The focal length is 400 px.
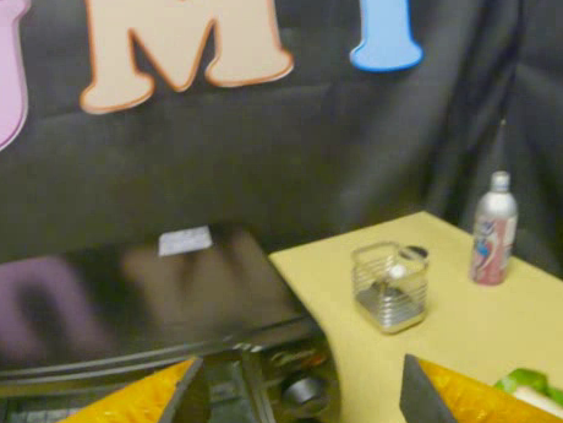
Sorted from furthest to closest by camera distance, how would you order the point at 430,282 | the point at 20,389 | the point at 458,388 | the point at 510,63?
the point at 510,63
the point at 430,282
the point at 20,389
the point at 458,388

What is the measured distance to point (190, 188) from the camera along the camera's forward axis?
2.274 feet

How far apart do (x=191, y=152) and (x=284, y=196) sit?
20.4cm

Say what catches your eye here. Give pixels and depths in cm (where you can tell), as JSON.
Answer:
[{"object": "black toaster oven", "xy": [116, 329], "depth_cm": 23.5}, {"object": "bottle", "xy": [492, 231], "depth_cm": 49.9}, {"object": "small clear container", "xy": [392, 287]}]

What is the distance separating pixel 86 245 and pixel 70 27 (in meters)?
0.43

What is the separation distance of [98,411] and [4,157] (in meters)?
0.64

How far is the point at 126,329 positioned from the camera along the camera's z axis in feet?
0.77

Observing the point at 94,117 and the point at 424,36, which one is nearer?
the point at 94,117

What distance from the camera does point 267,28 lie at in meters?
0.63

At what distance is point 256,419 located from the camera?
0.25 m

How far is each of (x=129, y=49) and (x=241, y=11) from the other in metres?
0.20

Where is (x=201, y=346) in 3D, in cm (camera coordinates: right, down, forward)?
(-4.7, 8.9, 21.6)

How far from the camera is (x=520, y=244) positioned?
38.78 inches

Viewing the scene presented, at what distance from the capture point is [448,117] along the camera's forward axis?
820 mm

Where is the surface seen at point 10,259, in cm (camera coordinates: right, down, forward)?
(-50.5, 10.1, 61.8)

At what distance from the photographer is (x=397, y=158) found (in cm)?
80.6

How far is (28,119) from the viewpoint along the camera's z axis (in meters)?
0.55

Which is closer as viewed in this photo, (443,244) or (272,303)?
(272,303)
